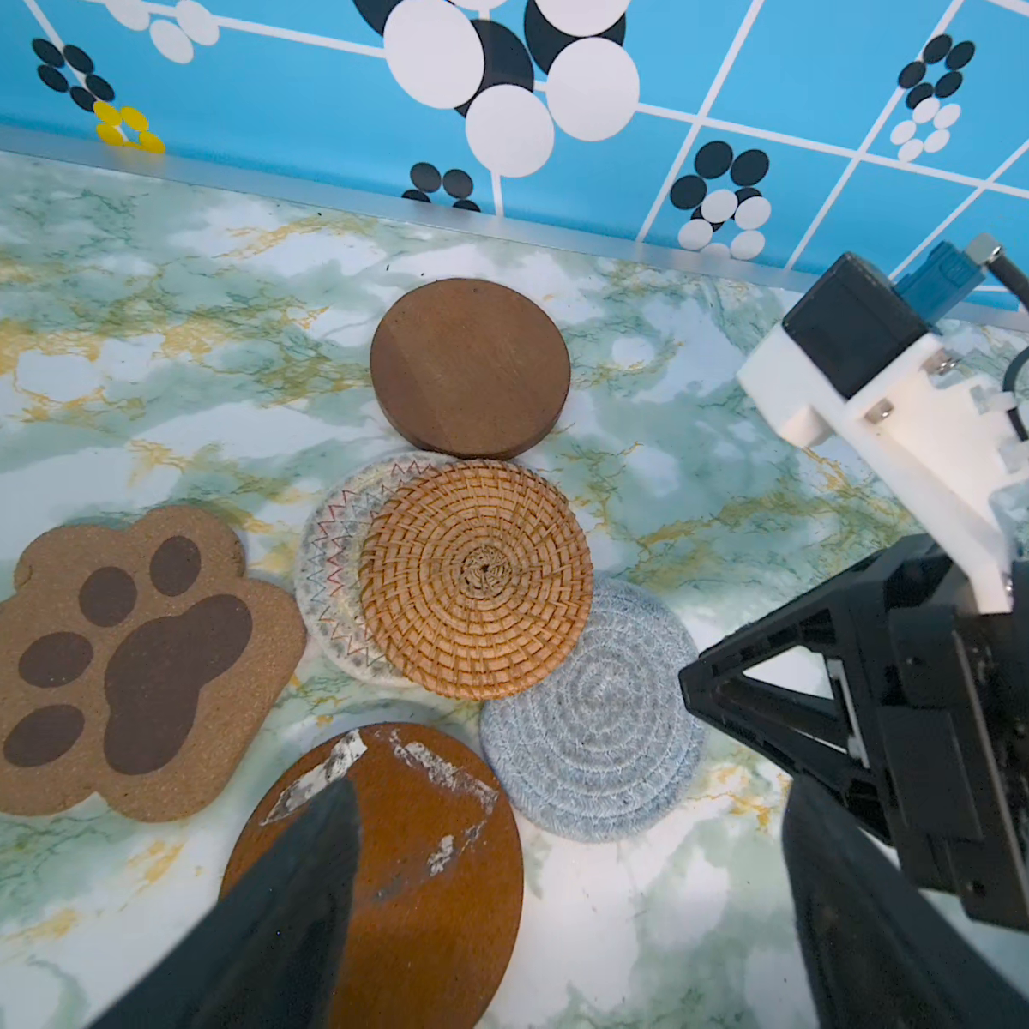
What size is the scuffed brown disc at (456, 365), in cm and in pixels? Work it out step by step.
Real size ≈ 10.8 cm
Edge pixels: (372, 348), (568, 388)
Size in pixels = √((568 - 372)² + (388 - 348)²) = 200 px
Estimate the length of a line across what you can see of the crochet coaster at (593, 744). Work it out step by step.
Real size ≈ 10.6 cm
Edge pixels: (525, 815), (688, 635)
Size in pixels = √((688 - 525)² + (815 - 635)²) = 243 px
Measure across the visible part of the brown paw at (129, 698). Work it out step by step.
Real size ≈ 11.2 cm
Edge pixels: (109, 529), (145, 820)
Size in pixels = √((145 - 109)² + (820 - 529)²) = 293 px
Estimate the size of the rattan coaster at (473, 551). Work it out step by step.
Real size ≈ 10.6 cm
Edge pixels: (476, 460), (476, 699)
Size in pixels = 699 - 460 = 239 px
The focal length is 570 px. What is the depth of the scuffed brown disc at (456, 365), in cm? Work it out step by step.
Depth = focal length · real size / size in pixels = 570 · 10.8 / 200 = 30.8 cm
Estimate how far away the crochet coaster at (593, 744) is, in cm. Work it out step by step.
Depth = focal length · real size / size in pixels = 570 · 10.6 / 243 = 24.9 cm
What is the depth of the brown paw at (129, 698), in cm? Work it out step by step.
Depth = focal length · real size / size in pixels = 570 · 11.2 / 293 = 21.8 cm
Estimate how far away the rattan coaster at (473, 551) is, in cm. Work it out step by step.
Depth = focal length · real size / size in pixels = 570 · 10.6 / 239 = 25.3 cm
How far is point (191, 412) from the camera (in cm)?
28.6
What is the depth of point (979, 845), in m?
0.12
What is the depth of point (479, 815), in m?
0.23
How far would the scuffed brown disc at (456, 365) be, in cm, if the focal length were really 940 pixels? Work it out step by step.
Depth = focal length · real size / size in pixels = 940 · 10.8 / 200 = 50.8 cm
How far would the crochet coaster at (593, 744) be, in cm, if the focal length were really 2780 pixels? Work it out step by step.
Depth = focal length · real size / size in pixels = 2780 · 10.6 / 243 = 121.3 cm
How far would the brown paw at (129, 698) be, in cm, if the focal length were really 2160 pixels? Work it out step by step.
Depth = focal length · real size / size in pixels = 2160 · 11.2 / 293 = 82.6 cm
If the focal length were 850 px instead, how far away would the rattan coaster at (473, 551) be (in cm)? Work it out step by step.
Depth = focal length · real size / size in pixels = 850 · 10.6 / 239 = 37.7 cm
